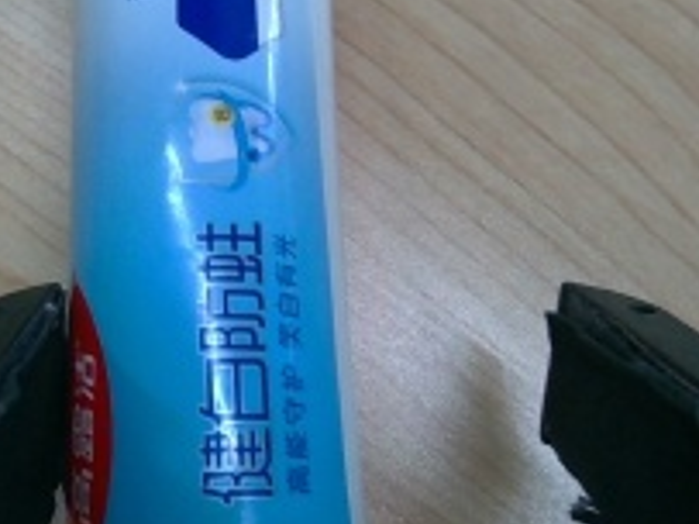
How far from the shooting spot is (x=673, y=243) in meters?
0.135

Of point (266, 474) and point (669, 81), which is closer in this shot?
point (266, 474)

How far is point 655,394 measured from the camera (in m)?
0.077

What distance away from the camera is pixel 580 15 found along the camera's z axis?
0.147 m

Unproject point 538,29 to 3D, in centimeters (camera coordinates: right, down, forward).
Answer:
(3.4, -4.3, 14.5)

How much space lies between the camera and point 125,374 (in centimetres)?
8.1

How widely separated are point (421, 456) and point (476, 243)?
1.46 inches

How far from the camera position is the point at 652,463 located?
0.255 ft

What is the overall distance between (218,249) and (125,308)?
0.014 meters

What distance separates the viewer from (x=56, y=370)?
77 mm

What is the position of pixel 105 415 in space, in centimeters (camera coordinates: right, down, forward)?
(-2.6, 1.6, 7.5)

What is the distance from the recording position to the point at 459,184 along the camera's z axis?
13.4 centimetres

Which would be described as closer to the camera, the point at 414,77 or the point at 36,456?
the point at 36,456

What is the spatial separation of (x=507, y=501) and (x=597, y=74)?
0.254 ft

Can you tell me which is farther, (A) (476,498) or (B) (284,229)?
(A) (476,498)

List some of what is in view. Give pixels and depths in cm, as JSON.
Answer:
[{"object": "toothpaste tube", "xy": [222, 222], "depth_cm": 9.3}]

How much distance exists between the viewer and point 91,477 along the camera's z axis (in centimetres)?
7.4
